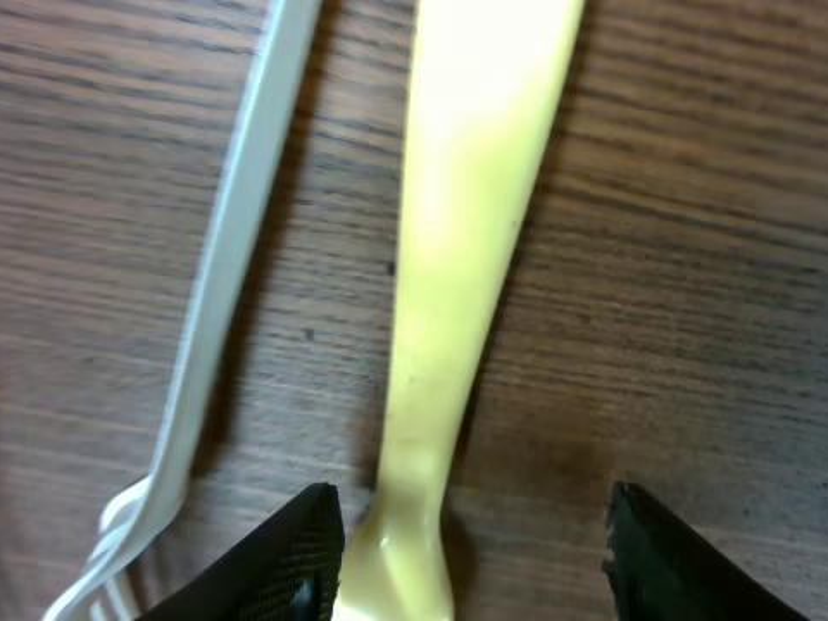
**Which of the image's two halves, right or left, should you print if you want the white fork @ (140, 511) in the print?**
left

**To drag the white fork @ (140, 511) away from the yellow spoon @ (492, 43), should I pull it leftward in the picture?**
yes

